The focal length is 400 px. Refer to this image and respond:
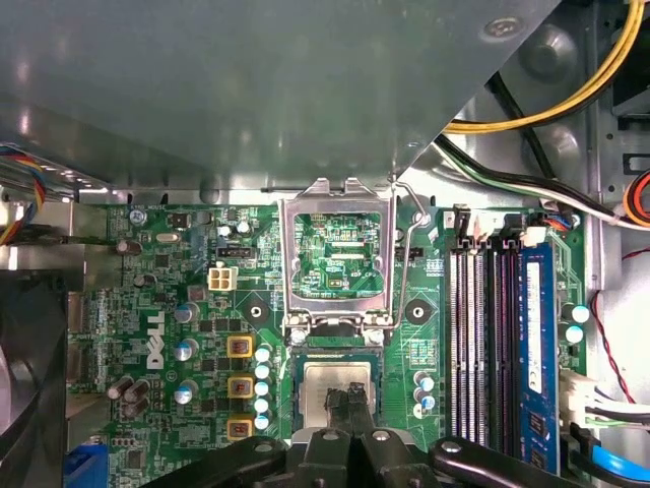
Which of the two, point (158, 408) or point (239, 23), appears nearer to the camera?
point (239, 23)

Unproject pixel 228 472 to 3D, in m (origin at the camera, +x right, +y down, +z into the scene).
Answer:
(-0.022, 0.049, 0.088)

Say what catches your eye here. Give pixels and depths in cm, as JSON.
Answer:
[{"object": "cpu", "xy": [323, 386], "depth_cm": 17.9}, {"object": "green motherboard", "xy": [184, 306], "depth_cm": 17.8}]

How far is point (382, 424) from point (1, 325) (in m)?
0.151

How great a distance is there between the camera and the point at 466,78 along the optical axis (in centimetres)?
8.0

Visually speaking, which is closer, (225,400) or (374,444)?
(374,444)

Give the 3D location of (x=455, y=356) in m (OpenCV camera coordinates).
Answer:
(0.059, 0.049, 0.182)

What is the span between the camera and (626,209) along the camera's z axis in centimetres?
17.2

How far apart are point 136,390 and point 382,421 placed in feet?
0.364

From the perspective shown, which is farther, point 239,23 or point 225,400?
point 225,400

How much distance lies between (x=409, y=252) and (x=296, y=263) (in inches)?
2.04

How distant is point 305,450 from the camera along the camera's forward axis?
10.1cm

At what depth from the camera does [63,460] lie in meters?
0.133

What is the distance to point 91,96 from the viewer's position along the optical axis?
8.9cm

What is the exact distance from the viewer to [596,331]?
19.9 centimetres

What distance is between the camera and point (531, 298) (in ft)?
0.558

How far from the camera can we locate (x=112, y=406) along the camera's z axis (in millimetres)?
183

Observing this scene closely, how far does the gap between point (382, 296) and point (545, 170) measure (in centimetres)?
10.4
